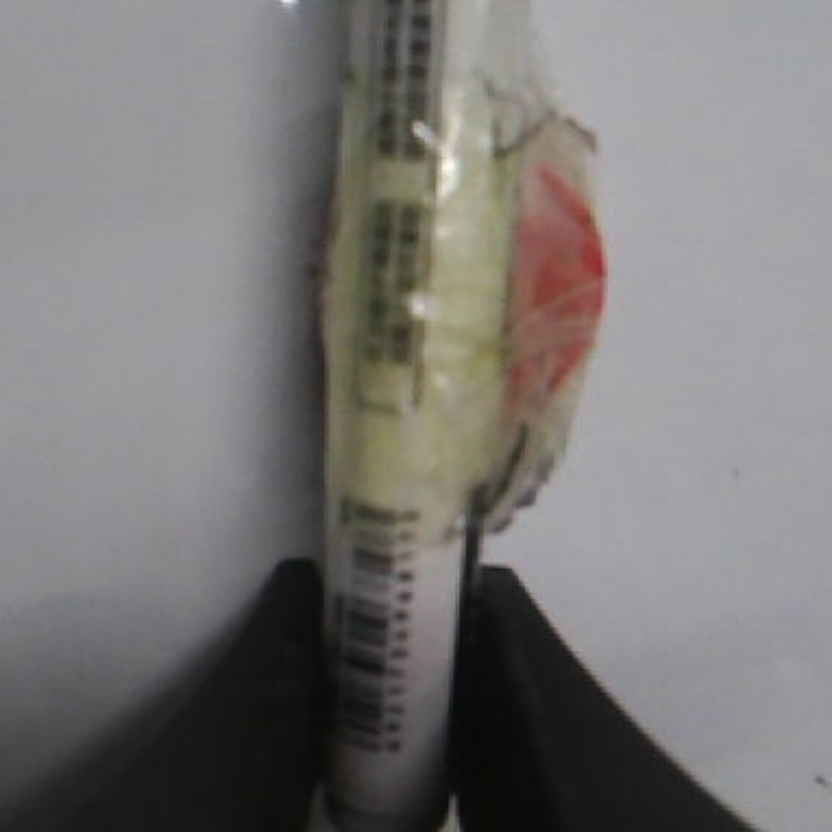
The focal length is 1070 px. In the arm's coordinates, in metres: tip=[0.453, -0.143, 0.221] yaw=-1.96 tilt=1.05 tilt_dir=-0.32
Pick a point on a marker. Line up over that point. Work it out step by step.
Marker: at (401, 297)
Spot straight below the gripper: (387, 644)
Offset right in the picture ≈ 0.005 m
Offset up in the picture ≈ 0.006 m
Picture right, in the arm's axes = (cos(yaw), sin(yaw)) = (cos(-1.96), sin(-1.96)) = (-0.379, -0.925)
Picture up, in the arm's axes = (-sin(yaw), cos(yaw)) = (0.925, -0.379)
Move = offset right · picture right + offset up · picture up = 0.005 · (-0.379, -0.925) + 0.006 · (0.925, -0.379) = (0.004, -0.007) m
Target = tip + move = (0.453, -0.143) + (0.004, -0.007) = (0.457, -0.150) m
Length of the move = √(0.004² + (-0.007)²) = 0.008 m
Lined up to begin with (within 0.02 m)? 0.008 < 0.02, so yes
